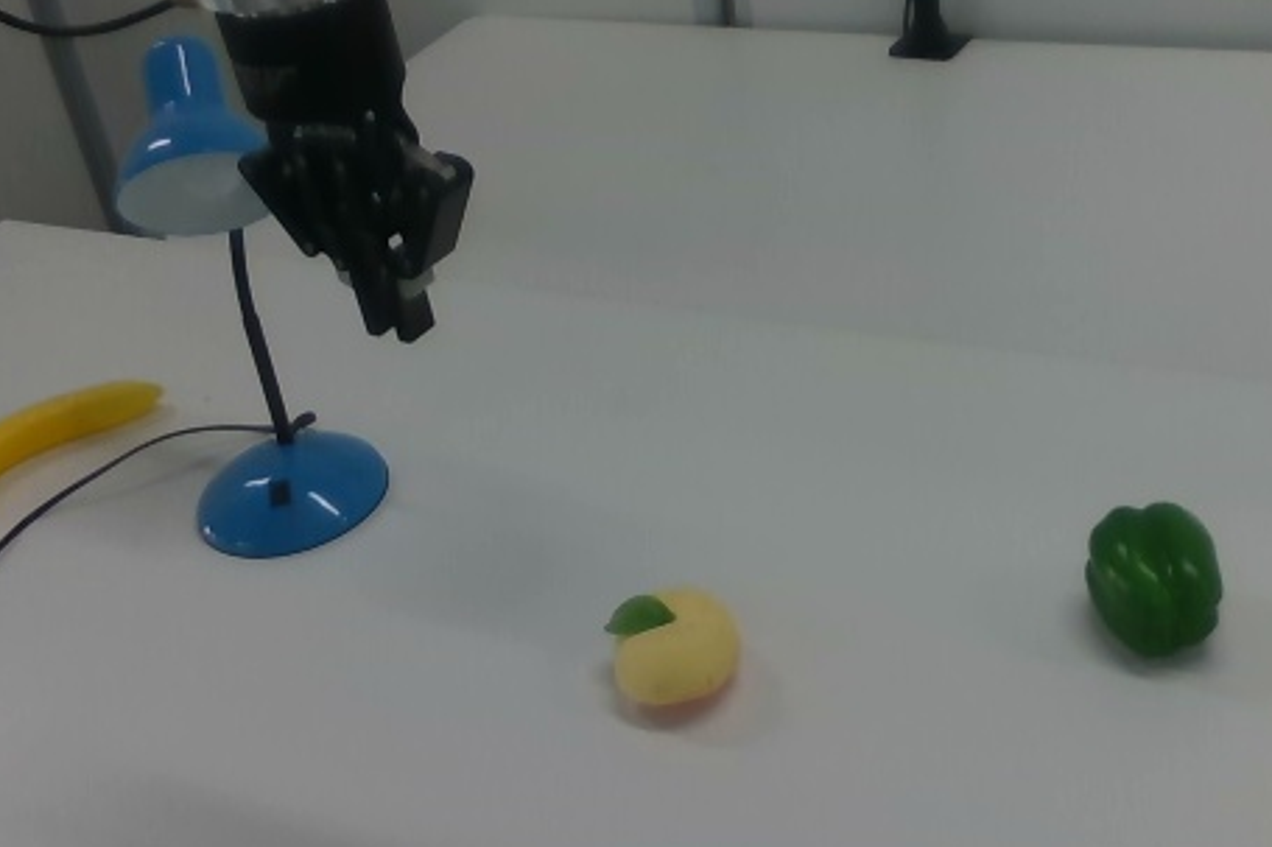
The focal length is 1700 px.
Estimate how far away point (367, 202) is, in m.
0.795
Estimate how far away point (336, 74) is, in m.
0.751
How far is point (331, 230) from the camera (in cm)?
81.8
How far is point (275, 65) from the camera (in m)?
0.746
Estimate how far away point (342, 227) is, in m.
0.822
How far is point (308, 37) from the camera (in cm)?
74.1
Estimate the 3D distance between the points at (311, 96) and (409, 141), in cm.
5.1
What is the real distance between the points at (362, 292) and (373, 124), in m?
0.101
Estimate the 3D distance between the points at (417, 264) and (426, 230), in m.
0.023
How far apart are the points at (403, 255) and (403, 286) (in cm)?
2.5
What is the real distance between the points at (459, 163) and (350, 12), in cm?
8.3
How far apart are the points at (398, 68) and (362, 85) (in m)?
0.026
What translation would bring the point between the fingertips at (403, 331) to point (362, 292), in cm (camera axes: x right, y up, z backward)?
-1.8, 1.9, 1.7
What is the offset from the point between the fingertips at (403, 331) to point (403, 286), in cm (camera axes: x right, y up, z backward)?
0.6, 2.1, 3.0
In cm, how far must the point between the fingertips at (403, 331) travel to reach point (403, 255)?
6.2
